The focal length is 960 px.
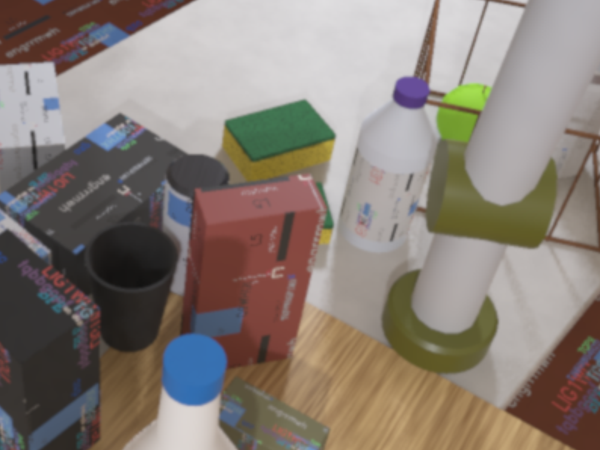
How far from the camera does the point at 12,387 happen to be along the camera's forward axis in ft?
2.060

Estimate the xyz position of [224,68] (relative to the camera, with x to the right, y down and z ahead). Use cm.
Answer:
(-8.8, -18.3, 111.0)

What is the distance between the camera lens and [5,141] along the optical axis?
870 millimetres

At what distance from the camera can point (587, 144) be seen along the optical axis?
102.0 cm

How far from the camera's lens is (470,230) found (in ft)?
2.420

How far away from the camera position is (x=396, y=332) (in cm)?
84.3

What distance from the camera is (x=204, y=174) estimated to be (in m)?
0.786

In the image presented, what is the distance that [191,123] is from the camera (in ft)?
3.397

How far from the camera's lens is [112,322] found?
77.9 cm

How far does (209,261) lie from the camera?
70.6 centimetres

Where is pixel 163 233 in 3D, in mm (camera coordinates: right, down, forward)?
(-112, 7, 786)

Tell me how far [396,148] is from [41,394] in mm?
382

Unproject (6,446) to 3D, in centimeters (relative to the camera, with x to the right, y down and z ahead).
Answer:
(-21.8, 16.5, 70.3)
